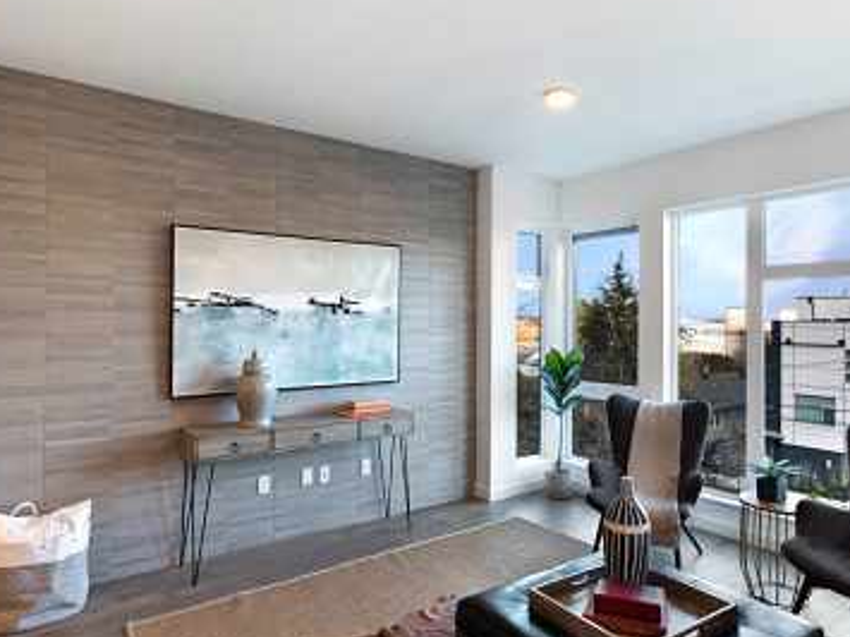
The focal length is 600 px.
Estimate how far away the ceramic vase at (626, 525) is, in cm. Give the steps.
Endpoints: (625, 477), (625, 586)
Physical size: about 38.7 cm
Size in pixels = 586 - 477 = 109 px
Depth = focal length * physical size / size in pixels = 600 * 38.7 / 109 = 213.0 cm
